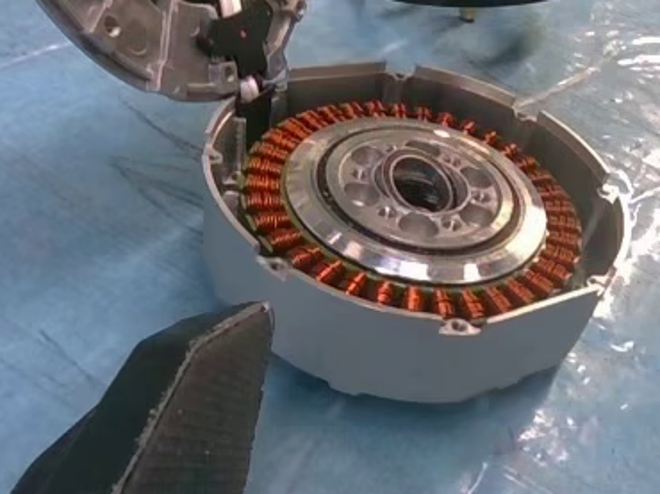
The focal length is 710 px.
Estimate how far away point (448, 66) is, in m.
0.271
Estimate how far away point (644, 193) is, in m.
0.235
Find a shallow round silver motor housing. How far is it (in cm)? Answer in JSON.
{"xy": [389, 225], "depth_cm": 14.3}
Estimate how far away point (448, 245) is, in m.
0.143
